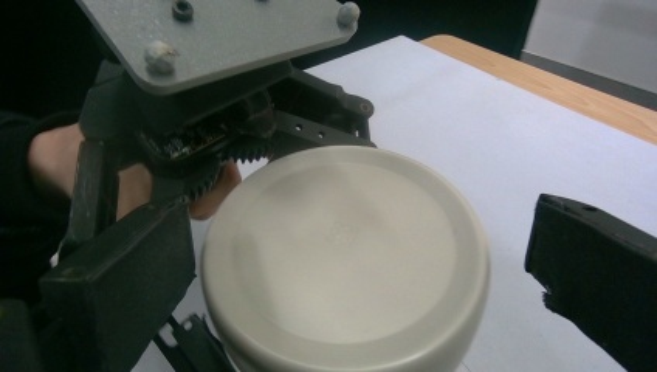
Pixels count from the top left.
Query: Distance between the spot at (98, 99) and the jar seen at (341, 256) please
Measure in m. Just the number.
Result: 0.121
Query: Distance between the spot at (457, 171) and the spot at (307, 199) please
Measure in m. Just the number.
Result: 0.282
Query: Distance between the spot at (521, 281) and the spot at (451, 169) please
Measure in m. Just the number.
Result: 0.126
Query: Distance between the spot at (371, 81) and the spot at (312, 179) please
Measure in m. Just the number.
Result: 0.415
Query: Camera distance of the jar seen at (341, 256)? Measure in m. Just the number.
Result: 0.076
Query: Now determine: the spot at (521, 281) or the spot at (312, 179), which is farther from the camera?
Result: spot at (521, 281)
